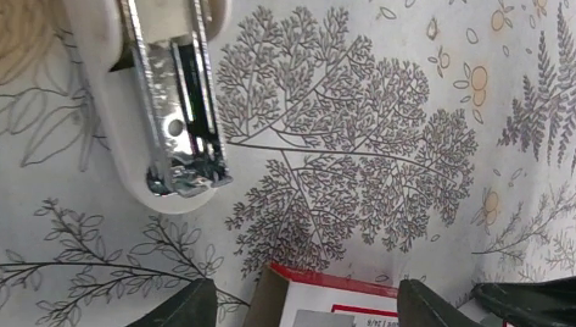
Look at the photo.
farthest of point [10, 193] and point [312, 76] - point [312, 76]
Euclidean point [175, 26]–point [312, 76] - 2.3 in
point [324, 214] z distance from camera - 6.9 in
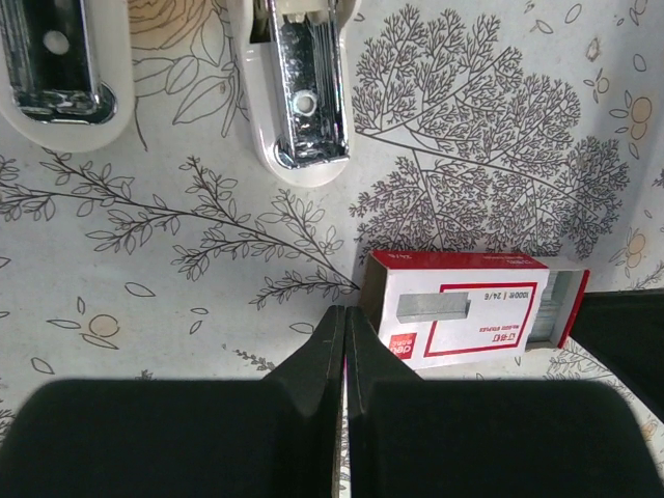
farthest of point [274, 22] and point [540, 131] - point [540, 131]
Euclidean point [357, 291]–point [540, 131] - 3.4 in
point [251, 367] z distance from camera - 5.8 in
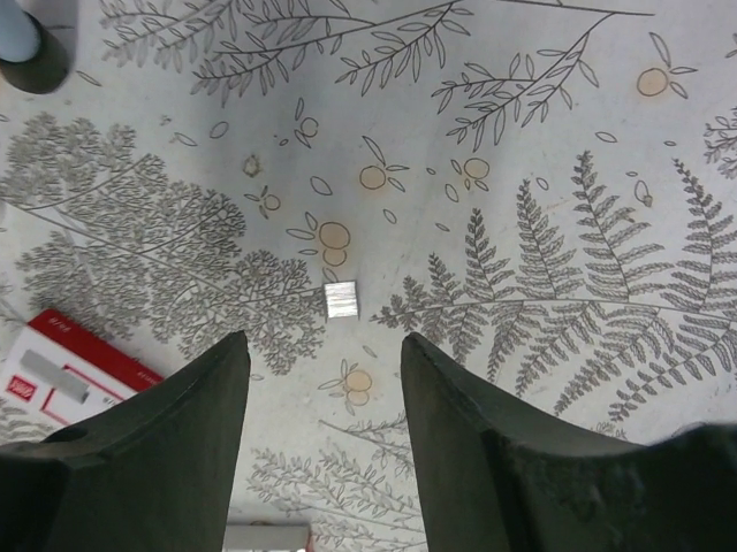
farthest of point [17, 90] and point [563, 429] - point [17, 90]
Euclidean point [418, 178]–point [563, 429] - 4.2 in
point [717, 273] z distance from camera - 7.0 in
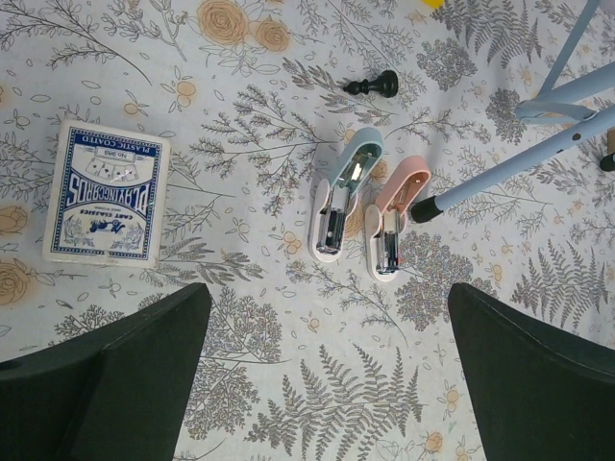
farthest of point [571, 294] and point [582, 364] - point [571, 294]
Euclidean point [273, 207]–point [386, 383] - 7.1 in
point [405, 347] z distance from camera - 14.2 in
